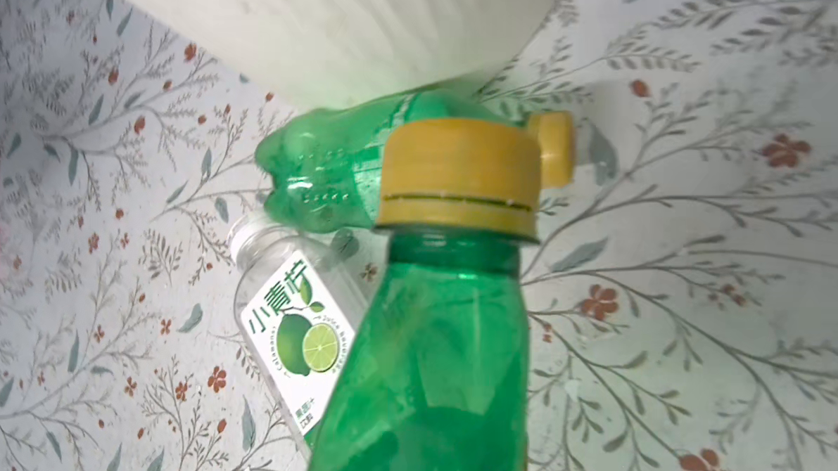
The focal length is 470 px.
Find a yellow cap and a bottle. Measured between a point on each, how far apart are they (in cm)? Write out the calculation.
Yellow cap: pixel (460, 168), depth: about 8.0 cm
Bottle: pixel (319, 156), depth: about 23.1 cm
Gap across the image: about 6.3 cm
Depth gap = 23.1 - 8.0 = 15.1 cm
Straight-line distance = sqrt(gap across the image^2 + depth gap^2) = sqrt(6.3^2 + 15.1^2) = 16.4 cm
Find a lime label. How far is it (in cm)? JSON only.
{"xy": [296, 326], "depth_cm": 24.4}
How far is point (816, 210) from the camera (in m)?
0.184
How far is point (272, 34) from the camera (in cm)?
19.3
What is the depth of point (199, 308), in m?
0.342
